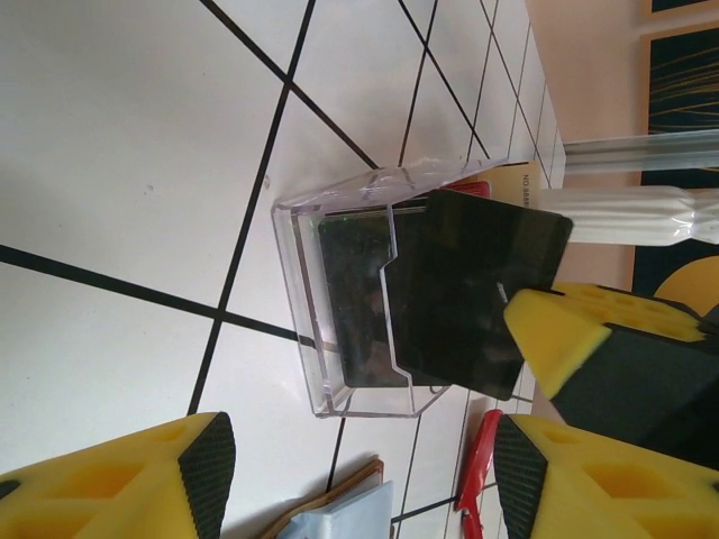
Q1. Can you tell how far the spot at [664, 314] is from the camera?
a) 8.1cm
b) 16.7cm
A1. b

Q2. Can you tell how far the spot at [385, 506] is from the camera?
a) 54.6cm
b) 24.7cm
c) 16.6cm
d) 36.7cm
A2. b

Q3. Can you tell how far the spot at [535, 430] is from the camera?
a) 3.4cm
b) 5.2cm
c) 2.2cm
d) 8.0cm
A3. d

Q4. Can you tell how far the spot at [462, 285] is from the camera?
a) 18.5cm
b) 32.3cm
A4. a

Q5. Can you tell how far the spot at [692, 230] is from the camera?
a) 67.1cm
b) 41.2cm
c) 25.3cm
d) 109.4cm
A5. b

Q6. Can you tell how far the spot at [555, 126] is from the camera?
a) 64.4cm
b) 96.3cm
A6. a

